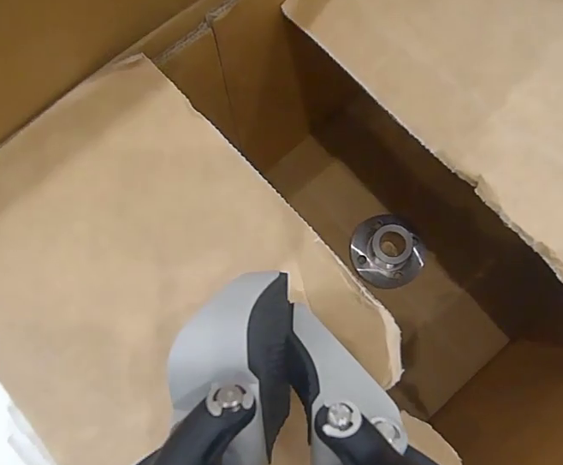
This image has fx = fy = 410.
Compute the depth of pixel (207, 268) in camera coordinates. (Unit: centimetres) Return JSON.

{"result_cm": 14.9}

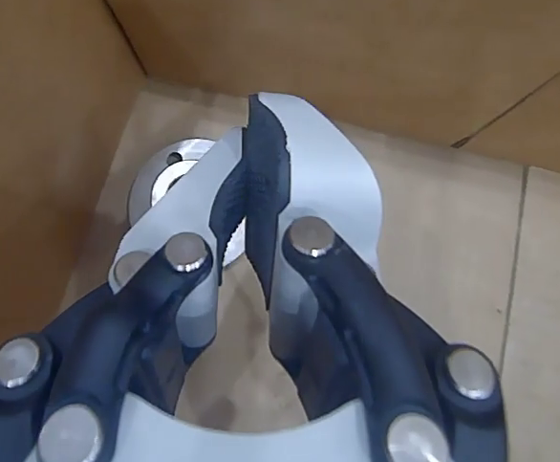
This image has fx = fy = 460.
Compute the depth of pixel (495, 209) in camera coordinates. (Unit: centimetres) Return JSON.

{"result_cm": 20.3}

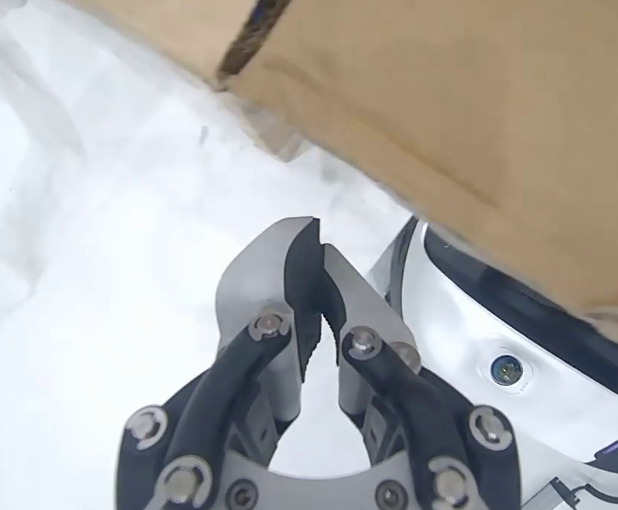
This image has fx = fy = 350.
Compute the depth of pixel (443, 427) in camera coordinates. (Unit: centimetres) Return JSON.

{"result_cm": 6.9}

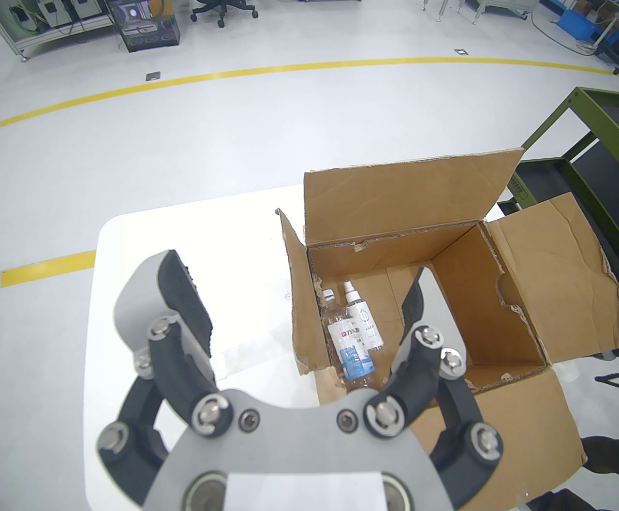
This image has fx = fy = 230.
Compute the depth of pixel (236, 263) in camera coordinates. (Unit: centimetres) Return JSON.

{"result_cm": 50.3}

